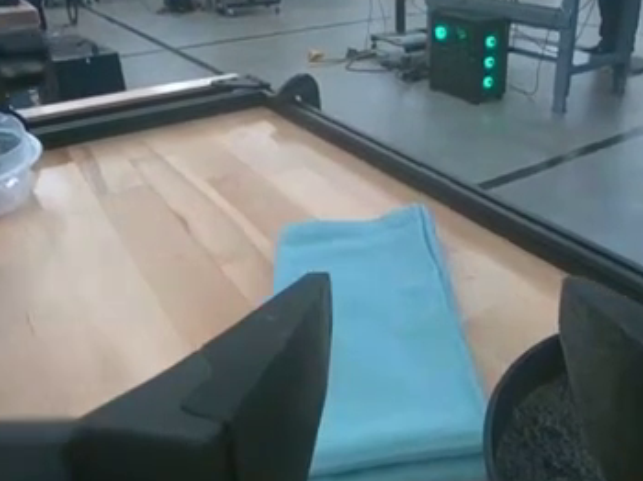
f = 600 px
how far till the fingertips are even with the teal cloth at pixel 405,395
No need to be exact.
16 centimetres
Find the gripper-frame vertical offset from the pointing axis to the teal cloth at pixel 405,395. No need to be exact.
14 centimetres down
